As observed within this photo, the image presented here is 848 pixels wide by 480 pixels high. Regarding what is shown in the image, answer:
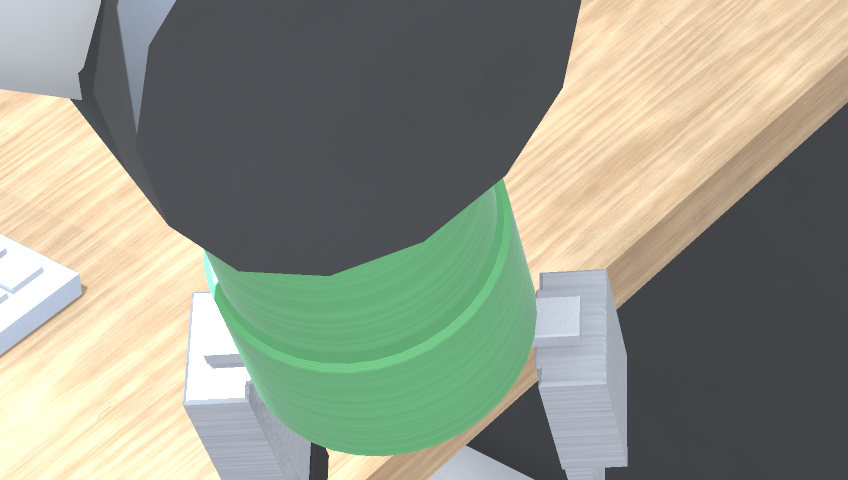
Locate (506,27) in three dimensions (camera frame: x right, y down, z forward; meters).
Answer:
(0.017, -0.044, 0.633)

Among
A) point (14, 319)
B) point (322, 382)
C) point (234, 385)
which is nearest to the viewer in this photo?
point (322, 382)

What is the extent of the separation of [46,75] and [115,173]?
0.602m

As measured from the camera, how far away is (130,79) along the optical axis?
23.65 inches

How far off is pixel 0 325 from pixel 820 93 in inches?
14.20

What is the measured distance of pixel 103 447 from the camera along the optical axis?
1096 mm

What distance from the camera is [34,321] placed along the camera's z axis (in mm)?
1144

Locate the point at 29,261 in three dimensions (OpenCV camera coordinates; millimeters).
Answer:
(-148, 8, 1154)

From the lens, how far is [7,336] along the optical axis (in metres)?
1.134

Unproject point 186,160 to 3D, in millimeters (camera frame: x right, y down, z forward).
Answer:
(-47, -16, 611)

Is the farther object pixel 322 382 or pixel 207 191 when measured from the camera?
pixel 322 382

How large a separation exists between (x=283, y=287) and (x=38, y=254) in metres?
0.457

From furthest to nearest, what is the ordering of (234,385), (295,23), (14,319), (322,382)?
1. (14,319)
2. (234,385)
3. (322,382)
4. (295,23)

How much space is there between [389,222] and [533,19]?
53 mm

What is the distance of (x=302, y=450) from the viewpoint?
872 mm

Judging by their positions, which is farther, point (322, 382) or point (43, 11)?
point (322, 382)

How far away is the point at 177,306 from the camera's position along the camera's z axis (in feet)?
3.797

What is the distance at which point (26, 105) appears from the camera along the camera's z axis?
4.140 feet

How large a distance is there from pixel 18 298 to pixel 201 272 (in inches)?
2.89

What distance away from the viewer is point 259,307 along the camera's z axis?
736 mm

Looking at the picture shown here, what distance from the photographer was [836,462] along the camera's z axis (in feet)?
6.146

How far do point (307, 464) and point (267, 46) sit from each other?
29.1cm
